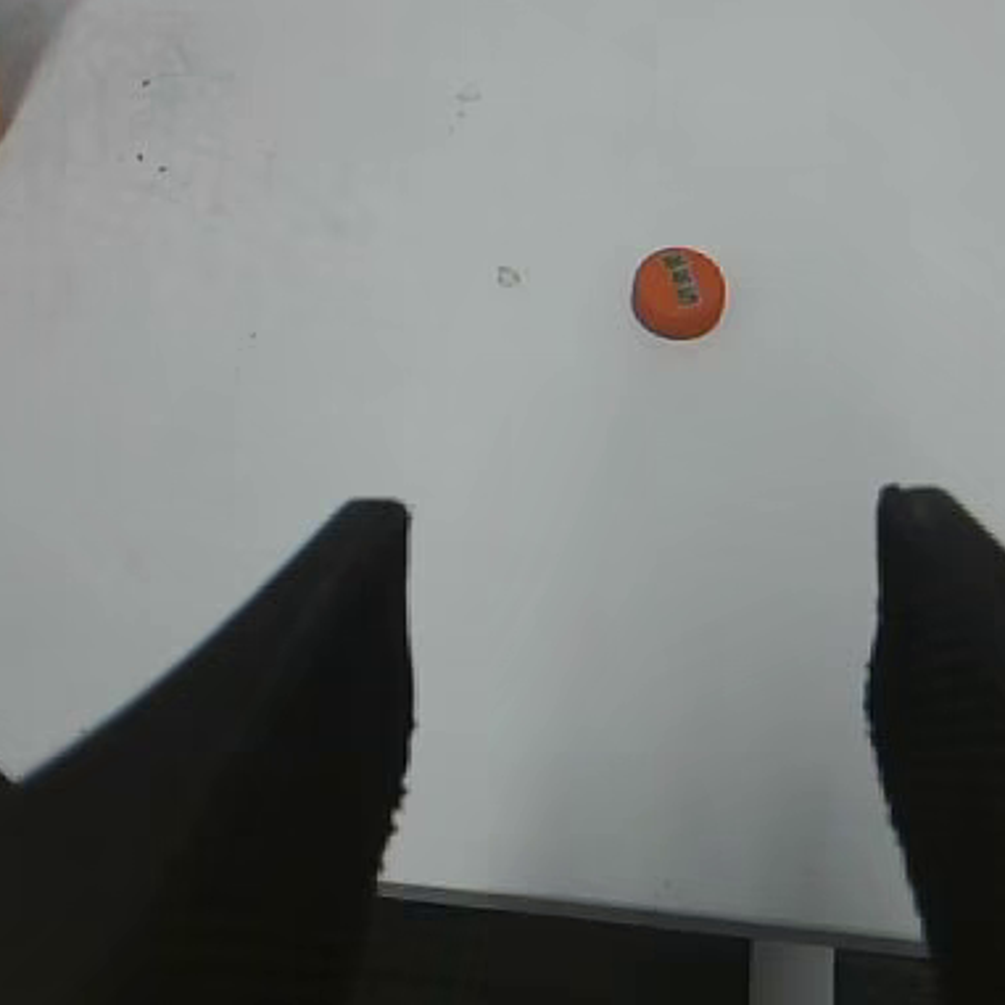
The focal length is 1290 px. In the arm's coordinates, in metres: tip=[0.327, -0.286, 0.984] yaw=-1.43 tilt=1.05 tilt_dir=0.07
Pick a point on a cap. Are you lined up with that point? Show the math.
Cap: at (681, 291)
Where the gripper would land if it went straight down: (528, 991)
Error right in the picture ≈ 0.040 m
Error up in the picture ≈ 0.192 m
Picture right, in the arm's axes = (cos(yaw), sin(yaw)) = (cos(-1.43), sin(-1.43)) = (0.140, -0.990)
Picture up, in the arm's axes = (-sin(yaw), cos(yaw)) = (0.990, 0.140)
Move = error right × picture right + error up × picture up = 0.040 × (0.140, -0.990) + 0.192 × (0.990, 0.140) = (0.196, -0.013) m
Goal = tip + move = (0.327, -0.286) + (0.196, -0.013) = (0.523, -0.299) m
Distance to move = √(0.196² + (-0.013)²) = 0.196 m
Lined up (within 0.02 m)? 0.196 ≥ 0.02, so no
